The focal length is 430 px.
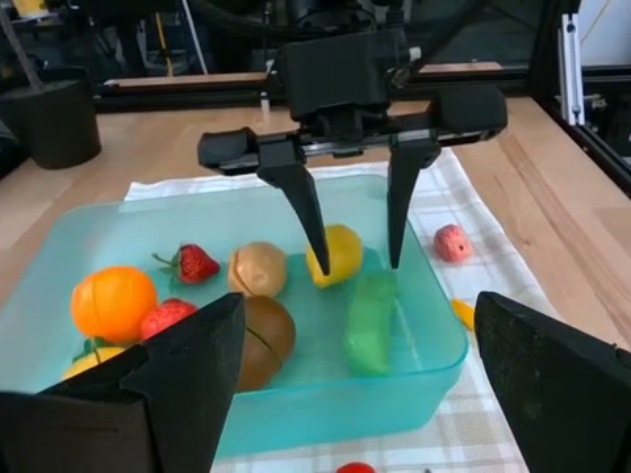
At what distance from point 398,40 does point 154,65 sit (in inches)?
96.74

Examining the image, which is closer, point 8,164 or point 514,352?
point 514,352

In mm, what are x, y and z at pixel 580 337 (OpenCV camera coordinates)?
(46, 18, 73)

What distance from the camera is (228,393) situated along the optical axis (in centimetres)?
9.5

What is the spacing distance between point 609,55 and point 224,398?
385.2 centimetres

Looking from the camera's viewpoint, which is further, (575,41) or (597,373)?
(575,41)

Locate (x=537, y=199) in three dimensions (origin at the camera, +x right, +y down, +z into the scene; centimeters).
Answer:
(22.5, -3.8, 43.0)

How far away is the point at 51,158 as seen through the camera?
1.747 ft

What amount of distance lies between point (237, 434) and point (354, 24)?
0.800 ft

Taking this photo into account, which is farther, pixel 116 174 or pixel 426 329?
pixel 116 174

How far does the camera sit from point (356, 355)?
26.6 cm

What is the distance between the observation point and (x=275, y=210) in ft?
1.169

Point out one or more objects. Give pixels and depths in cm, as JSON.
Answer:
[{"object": "green elongated toy vegetable", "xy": [370, 319], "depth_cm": 27.9}, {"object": "orange round toy fruit", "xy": [112, 301], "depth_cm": 27.9}, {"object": "red toy strawberry", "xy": [195, 264], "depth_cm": 33.5}, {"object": "shallow translucent teal plastic container", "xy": [66, 256], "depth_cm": 31.1}]

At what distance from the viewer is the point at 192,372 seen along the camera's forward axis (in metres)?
0.076

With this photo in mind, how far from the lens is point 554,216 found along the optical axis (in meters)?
0.405

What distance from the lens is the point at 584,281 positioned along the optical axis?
33.4 cm

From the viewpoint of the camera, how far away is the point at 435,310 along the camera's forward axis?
0.816ft
